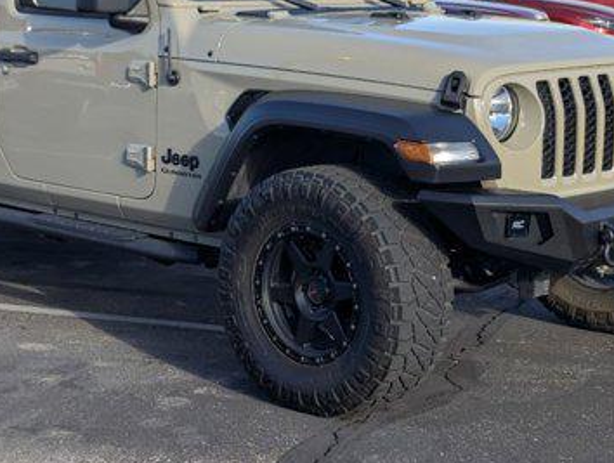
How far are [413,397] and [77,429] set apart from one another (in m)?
1.31

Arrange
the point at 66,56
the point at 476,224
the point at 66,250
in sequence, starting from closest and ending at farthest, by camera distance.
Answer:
the point at 476,224 → the point at 66,56 → the point at 66,250

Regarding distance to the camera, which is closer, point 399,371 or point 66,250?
point 399,371

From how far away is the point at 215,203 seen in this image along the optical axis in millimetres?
5711

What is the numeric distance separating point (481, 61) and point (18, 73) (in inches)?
90.2

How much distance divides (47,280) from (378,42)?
3.04m

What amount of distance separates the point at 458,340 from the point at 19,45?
7.71ft

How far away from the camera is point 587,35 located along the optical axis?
5827 millimetres

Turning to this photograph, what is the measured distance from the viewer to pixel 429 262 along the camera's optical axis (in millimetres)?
5167

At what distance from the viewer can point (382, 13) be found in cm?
625

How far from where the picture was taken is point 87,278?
775 cm

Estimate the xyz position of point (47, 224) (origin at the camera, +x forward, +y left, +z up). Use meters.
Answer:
(6.42, 1.16, 0.03)

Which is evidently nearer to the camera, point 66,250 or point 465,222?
point 465,222

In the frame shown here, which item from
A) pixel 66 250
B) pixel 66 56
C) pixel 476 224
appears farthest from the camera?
pixel 66 250

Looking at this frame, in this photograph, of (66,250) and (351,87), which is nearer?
(351,87)

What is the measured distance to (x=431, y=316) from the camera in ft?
16.9

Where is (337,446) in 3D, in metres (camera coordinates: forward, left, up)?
(5.13, -0.11, -0.75)

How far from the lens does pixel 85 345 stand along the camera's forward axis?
6393 millimetres

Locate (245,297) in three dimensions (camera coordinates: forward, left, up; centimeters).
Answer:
(550, 23, -25)

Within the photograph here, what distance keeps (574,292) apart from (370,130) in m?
1.93

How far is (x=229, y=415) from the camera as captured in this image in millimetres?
5469

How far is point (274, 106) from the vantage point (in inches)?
213

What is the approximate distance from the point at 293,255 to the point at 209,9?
119cm
